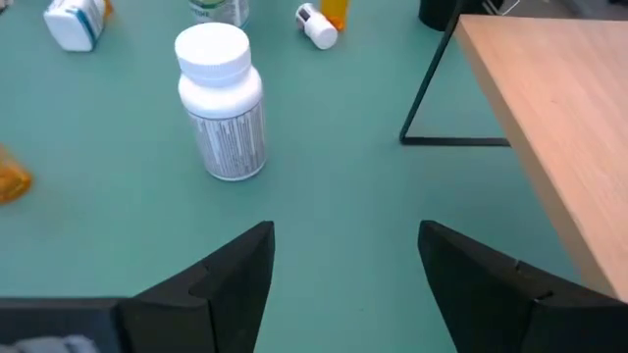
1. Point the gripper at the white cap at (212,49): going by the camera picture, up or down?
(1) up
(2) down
(1)
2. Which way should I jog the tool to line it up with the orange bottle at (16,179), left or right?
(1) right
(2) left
(2)
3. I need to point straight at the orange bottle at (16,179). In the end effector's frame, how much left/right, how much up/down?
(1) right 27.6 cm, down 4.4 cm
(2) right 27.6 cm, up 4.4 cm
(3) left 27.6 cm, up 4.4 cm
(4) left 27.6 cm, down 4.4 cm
(4)
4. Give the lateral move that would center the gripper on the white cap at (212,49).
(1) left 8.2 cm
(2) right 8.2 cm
(1)
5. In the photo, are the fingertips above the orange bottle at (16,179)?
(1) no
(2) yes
(1)
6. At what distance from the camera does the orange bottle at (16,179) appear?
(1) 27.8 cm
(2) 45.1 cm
(1)
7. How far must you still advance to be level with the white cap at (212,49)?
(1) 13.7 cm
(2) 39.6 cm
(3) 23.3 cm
(1)
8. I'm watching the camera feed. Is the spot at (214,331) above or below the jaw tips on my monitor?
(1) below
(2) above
(1)
